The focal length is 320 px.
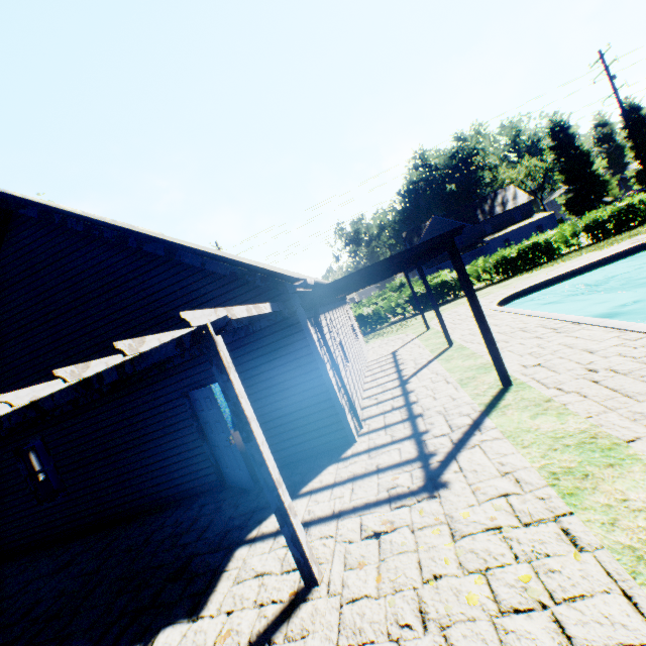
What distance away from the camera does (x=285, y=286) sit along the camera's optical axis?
6066 mm

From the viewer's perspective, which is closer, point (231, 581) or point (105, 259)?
point (231, 581)

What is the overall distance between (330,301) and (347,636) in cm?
835

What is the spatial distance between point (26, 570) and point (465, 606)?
9304 millimetres

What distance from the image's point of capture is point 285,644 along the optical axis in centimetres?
296

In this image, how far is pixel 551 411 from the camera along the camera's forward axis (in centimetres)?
483

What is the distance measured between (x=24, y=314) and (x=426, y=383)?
32.2 feet

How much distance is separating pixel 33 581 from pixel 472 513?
27.6ft

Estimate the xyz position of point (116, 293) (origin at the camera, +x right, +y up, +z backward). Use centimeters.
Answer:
(-454, 66, -711)

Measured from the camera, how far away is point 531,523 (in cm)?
313

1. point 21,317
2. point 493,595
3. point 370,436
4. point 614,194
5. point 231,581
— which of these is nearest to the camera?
point 493,595

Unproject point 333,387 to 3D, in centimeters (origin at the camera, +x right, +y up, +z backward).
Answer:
(21, -129, -650)

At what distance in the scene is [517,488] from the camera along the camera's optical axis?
3.64m

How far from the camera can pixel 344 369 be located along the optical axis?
8.38 m

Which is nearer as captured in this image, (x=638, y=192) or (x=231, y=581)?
(x=231, y=581)

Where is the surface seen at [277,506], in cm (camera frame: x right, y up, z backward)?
(-49, -195, -344)

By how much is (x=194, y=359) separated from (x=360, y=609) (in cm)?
538

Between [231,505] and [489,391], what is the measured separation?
5.42 meters

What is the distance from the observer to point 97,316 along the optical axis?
7242 millimetres

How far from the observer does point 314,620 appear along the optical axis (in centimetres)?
308

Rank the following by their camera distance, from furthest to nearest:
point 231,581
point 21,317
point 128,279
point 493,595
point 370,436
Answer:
point 21,317, point 128,279, point 370,436, point 231,581, point 493,595

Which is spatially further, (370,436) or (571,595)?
(370,436)

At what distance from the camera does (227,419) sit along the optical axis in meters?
11.5
